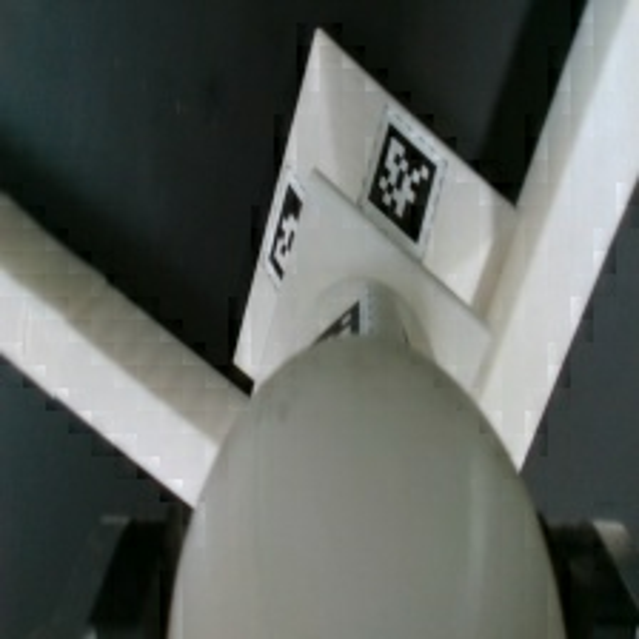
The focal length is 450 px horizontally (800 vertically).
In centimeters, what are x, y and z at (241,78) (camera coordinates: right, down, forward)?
(-3.4, -5.4, 18.4)

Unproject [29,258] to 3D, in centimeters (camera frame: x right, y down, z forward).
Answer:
(-12.8, -1.4, 19.7)

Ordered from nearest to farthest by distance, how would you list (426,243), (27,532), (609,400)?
(426,243)
(609,400)
(27,532)

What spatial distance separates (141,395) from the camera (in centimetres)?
18.7

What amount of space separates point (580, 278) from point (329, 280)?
0.086 meters

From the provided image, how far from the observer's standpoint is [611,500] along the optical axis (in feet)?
0.642

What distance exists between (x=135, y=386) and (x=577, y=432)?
0.611 feet

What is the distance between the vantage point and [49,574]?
9.82 inches

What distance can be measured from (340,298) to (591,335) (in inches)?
4.80

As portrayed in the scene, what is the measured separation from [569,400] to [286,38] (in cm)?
14.4

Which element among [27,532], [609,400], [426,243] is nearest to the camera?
[426,243]

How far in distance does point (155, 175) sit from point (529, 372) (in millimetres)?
157

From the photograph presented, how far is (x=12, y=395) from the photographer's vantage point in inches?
9.03

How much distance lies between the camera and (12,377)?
8.95 inches

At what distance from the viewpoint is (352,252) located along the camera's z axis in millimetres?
125

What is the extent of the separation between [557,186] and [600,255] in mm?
19

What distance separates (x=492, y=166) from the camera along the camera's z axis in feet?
0.580

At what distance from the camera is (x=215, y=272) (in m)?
0.202

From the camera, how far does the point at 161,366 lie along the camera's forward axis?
20.1cm

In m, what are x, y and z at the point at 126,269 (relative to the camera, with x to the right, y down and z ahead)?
(-0.091, -0.012, 0.208)

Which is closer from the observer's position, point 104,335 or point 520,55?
point 520,55

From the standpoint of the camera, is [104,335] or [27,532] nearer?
[104,335]
